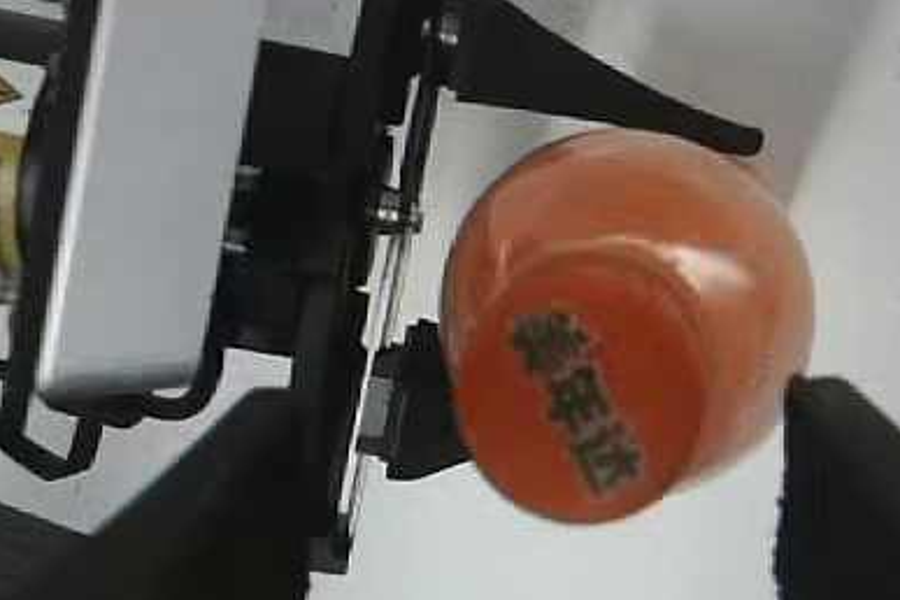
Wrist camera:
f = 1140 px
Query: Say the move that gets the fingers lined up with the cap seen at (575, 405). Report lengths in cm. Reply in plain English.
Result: 0.3 centimetres right and 0.3 centimetres up should do it.
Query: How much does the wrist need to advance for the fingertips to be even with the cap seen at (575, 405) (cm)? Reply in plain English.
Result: 0.8 centimetres in the pointing direction.
